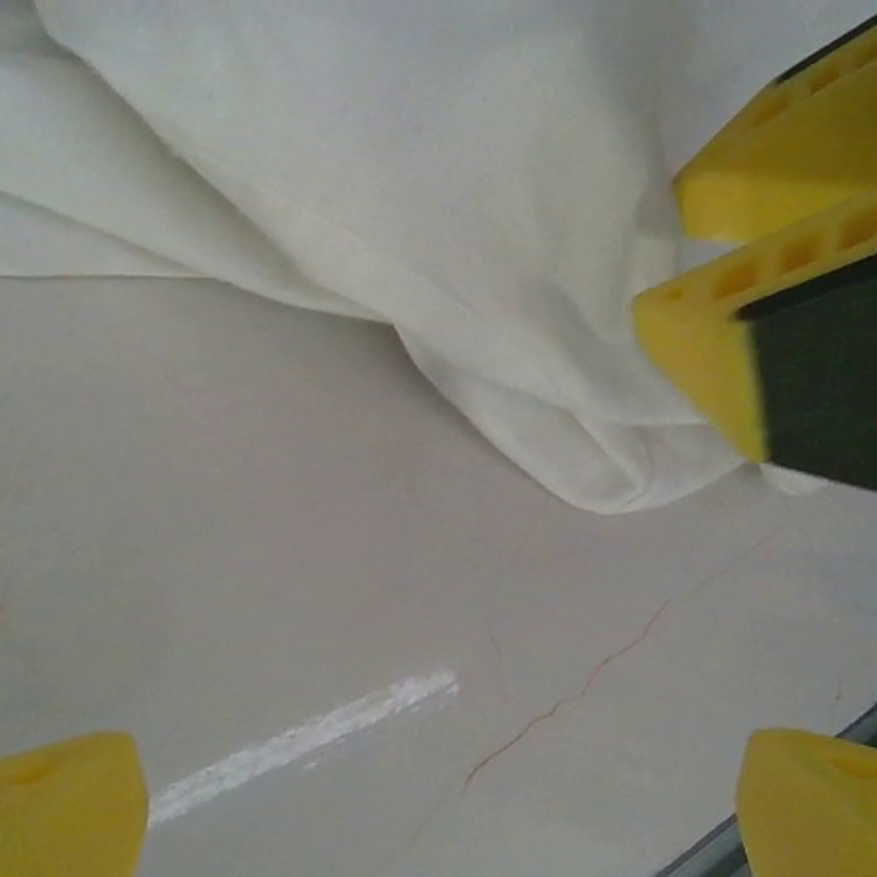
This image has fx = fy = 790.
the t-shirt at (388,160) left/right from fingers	10 millimeters to the left
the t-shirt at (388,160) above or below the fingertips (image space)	above
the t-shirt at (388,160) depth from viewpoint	153 millimeters
